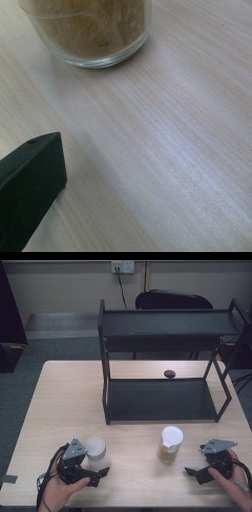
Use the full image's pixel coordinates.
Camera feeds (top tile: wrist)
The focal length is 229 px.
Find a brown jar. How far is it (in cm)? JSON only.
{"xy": [90, 31], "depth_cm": 14.5}
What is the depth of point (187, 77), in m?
0.17
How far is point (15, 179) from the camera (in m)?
0.07
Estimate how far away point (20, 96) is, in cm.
16.5
